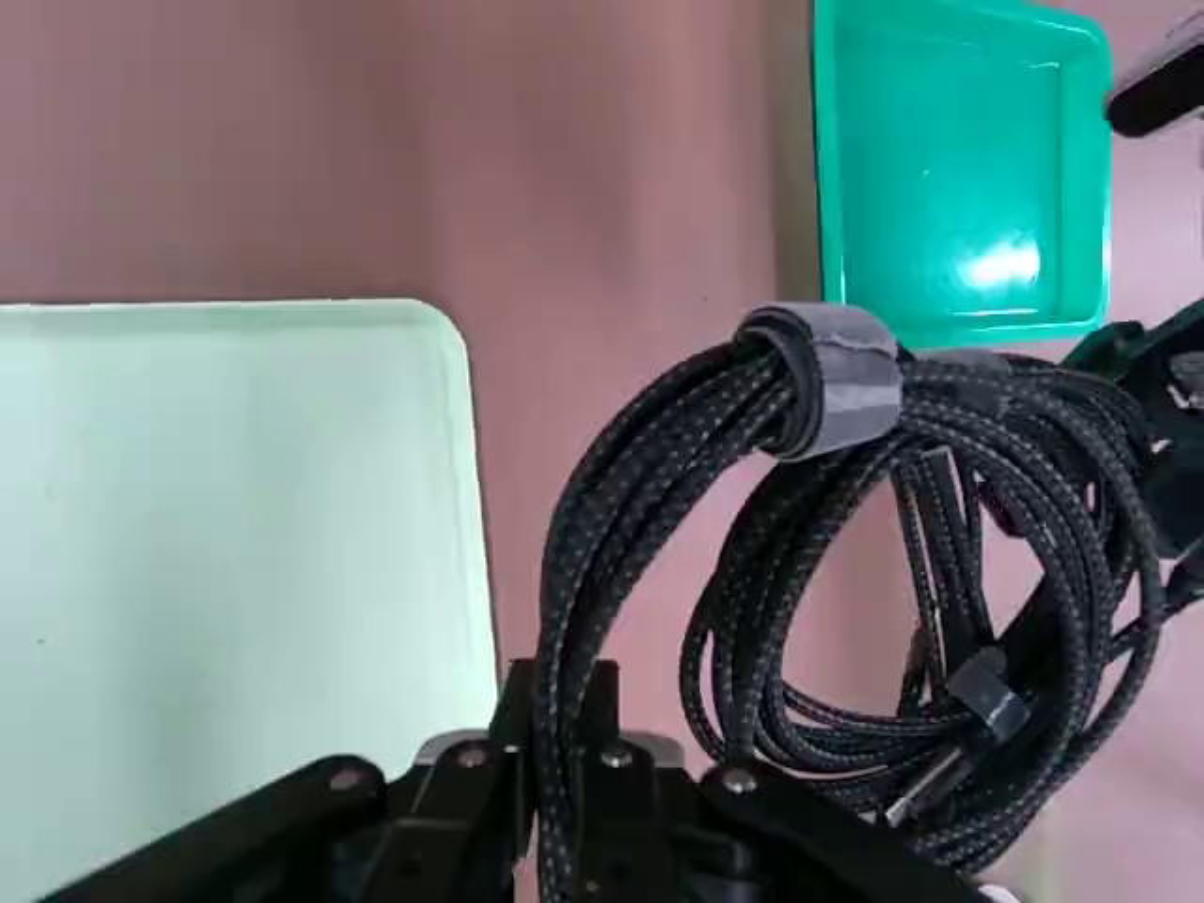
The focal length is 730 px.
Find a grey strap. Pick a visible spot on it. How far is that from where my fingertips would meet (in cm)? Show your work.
Where the fingertips would meet: pixel (566, 698), depth ≈ 15.6 cm
Grey strap: pixel (839, 371), depth ≈ 13.0 cm
Forward = object depth - fingertip depth = 13.0 - 15.6 = -2.6 cm
Right of the fingertips ≈ 5.0 cm
Down from the fingertips ≈ -6.7 cm
Total distance = √(forward² + right² + down²) = √((-2.6)² + 5.0² + (-6.7)²) = 8.8 cm
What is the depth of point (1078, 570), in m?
0.16
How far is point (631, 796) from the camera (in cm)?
9.8
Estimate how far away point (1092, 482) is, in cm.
16.7
